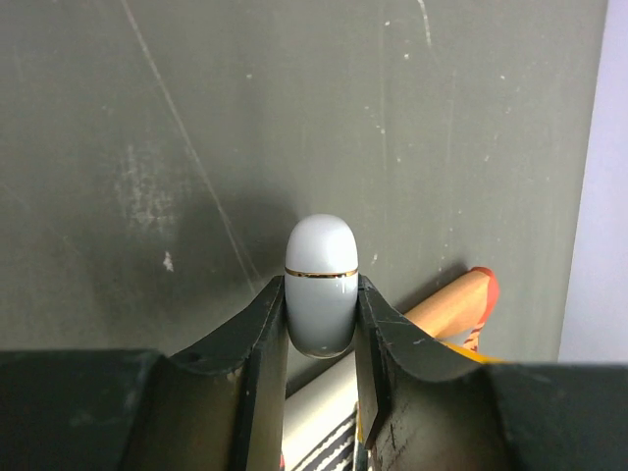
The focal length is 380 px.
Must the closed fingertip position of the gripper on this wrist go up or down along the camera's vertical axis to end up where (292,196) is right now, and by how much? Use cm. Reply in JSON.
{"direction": "up", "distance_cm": 3.5}

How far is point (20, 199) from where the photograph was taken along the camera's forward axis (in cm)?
9.4

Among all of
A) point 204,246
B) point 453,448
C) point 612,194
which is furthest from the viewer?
point 612,194

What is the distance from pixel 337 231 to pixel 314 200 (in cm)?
5.2

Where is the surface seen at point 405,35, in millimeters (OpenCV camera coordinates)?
(44, -102, 193)

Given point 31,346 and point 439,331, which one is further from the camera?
point 439,331

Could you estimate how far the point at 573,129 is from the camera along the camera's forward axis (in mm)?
452

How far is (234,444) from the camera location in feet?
0.211

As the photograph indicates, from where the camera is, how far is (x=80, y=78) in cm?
9.9

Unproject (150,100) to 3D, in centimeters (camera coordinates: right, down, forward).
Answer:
(-5.0, -4.0, 11.2)

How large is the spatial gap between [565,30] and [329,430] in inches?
16.75

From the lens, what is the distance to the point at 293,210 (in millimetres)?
159

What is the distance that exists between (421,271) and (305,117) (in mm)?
133

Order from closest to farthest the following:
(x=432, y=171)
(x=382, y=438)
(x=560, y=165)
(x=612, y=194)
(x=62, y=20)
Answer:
1. (x=382, y=438)
2. (x=62, y=20)
3. (x=432, y=171)
4. (x=560, y=165)
5. (x=612, y=194)

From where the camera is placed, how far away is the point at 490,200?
306 mm

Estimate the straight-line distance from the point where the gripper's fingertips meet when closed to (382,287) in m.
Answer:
0.075

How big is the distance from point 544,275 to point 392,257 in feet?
1.116

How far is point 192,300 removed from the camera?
0.436 feet

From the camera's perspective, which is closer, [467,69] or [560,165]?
[467,69]

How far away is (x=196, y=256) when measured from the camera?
13.1cm

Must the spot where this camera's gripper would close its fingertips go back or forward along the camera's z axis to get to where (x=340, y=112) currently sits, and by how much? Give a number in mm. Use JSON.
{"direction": "forward", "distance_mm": 20}

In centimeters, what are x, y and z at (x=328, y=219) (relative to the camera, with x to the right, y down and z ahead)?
(0.3, -0.5, 12.1)

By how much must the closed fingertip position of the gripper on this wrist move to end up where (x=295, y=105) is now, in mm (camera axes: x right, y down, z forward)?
(-10, -71, 2)

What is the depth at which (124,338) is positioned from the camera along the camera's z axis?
0.118 metres

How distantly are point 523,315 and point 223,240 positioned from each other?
0.400 m

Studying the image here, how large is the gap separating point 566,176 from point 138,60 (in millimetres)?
503

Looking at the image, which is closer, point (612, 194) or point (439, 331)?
point (439, 331)
